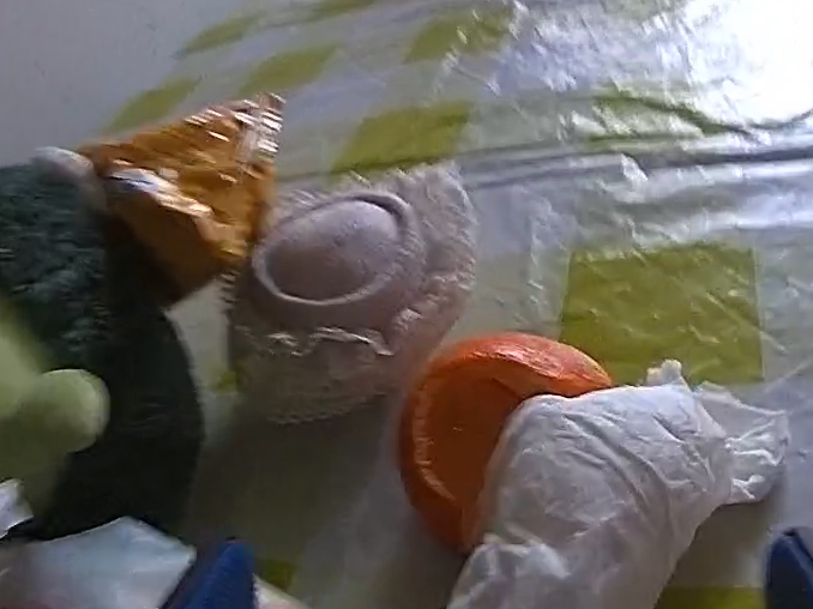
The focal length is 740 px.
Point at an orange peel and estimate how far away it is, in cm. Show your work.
Location: (479, 408)
Edge pixels: (409, 498), (551, 340)
Size in the image = √((551 − 409)² + (498 − 340)²) = 212 px
Actual size ≈ 4.6 cm
Depth = focal length × actual size ÷ size in the image = 740 × 4.6 ÷ 212 = 16.1 cm
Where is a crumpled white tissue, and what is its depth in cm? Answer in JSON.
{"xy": [589, 564], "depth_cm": 11.7}
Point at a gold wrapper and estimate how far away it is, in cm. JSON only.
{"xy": [196, 176], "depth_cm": 17.2}
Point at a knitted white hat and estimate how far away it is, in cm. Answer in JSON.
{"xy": [347, 296], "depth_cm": 18.5}
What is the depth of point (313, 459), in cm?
19.5
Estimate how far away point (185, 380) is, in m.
0.172
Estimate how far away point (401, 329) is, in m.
0.186
